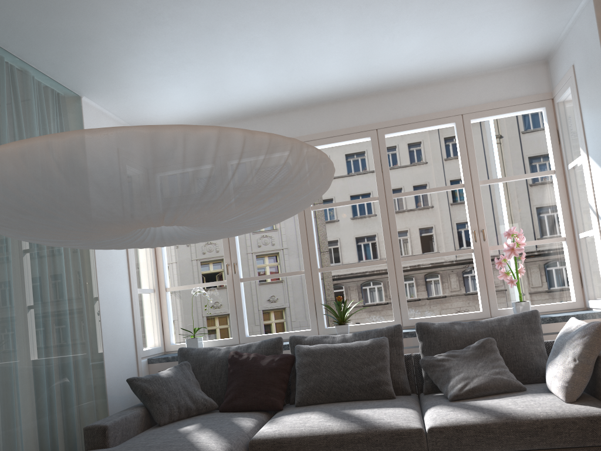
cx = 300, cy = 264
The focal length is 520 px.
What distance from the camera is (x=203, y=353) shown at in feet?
12.7

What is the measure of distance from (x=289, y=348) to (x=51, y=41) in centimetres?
259

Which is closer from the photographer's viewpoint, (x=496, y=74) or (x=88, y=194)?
(x=88, y=194)

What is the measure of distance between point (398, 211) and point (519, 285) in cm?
5567

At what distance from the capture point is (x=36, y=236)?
192cm

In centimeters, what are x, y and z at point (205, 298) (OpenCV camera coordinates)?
(-1177, 420, 6404)

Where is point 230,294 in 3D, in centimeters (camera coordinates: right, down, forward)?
(-61, 26, 448)

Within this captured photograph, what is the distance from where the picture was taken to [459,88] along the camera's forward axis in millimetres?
4221

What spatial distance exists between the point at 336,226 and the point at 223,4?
58.5 m

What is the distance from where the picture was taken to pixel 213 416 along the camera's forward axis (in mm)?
3392

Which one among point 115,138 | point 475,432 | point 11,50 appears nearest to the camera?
point 115,138

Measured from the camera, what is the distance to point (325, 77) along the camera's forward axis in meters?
3.95

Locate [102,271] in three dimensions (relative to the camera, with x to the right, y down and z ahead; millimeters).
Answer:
(-1436, 51, 3762)

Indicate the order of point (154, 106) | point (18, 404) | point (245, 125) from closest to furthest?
point (18, 404) → point (154, 106) → point (245, 125)

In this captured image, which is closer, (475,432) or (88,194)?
(88,194)

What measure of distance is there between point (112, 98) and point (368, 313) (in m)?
56.4

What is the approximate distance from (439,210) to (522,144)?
10.6 m

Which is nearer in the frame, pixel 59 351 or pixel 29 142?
pixel 29 142

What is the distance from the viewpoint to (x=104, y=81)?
360 cm

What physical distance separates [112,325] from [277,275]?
1384mm

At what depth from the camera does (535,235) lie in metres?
49.8

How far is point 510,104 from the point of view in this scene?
4129 millimetres

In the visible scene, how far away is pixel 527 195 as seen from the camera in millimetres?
50314
